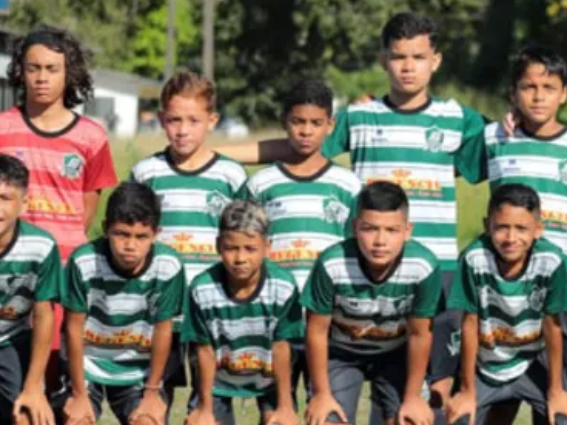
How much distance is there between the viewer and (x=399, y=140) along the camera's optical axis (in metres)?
6.91

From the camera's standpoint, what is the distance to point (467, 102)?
3937 cm

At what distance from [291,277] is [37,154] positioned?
1046 mm

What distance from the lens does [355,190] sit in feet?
22.4

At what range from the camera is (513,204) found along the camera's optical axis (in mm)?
6282

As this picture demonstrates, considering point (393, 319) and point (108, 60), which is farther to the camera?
point (108, 60)

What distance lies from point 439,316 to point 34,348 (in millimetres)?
1458

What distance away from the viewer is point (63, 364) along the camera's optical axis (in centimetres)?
662

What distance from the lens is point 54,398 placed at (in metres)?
6.63

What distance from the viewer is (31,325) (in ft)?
21.3

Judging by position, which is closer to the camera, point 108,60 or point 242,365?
point 242,365

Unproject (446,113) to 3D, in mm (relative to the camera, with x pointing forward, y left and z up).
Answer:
(6932, -634, 388)

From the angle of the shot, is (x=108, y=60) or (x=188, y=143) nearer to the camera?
(x=188, y=143)

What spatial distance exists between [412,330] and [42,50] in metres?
1.72

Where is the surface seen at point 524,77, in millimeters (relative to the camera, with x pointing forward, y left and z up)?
(6695, -911, 510)

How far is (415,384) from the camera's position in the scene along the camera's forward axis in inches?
255

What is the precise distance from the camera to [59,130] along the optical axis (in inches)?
266

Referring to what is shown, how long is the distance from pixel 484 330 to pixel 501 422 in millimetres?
488

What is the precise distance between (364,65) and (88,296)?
40.6m

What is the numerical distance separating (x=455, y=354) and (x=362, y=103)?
112cm

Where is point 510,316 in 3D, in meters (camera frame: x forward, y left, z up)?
(6.47, -0.83, -0.38)
